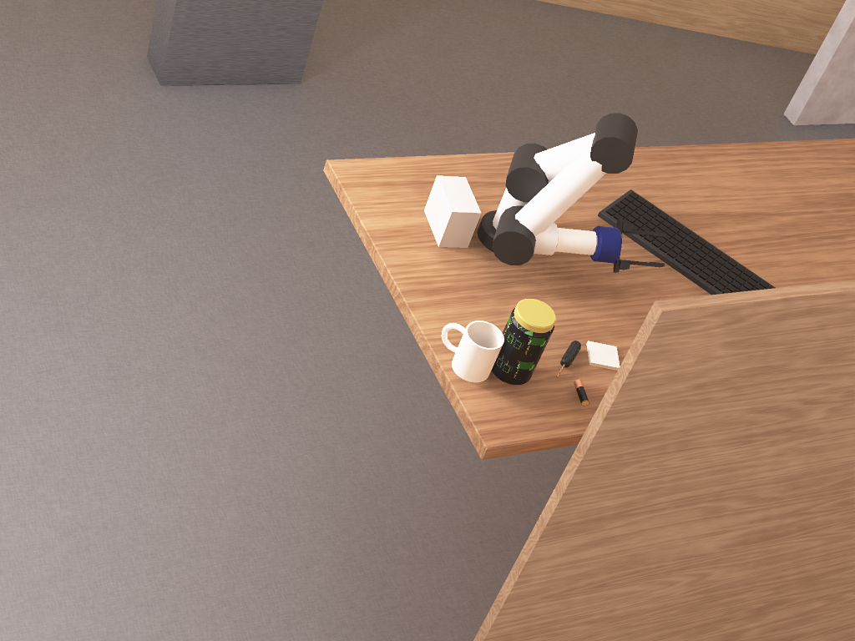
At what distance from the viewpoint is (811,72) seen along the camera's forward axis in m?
4.83

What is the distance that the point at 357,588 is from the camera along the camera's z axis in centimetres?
298.5

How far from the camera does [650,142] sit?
4.59 m

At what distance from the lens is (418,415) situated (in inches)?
133.99

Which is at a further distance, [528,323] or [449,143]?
[449,143]

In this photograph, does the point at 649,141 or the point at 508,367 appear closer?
the point at 508,367

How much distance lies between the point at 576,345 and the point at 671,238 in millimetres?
455

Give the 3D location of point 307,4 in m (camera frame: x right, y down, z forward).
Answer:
(-0.342, -0.902, 4.058)

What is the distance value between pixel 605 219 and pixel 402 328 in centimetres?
88.5

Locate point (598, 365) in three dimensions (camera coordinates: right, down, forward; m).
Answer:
(0.305, 0.080, 2.537)

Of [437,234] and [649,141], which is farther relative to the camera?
[649,141]

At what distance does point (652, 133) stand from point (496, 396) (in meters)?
2.42

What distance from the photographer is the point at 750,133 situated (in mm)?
4809

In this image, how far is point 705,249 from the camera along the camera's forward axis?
2866 millimetres

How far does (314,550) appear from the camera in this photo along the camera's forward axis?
3.02 m

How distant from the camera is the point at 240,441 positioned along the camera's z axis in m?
3.19

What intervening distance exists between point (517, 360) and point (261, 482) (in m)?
0.93
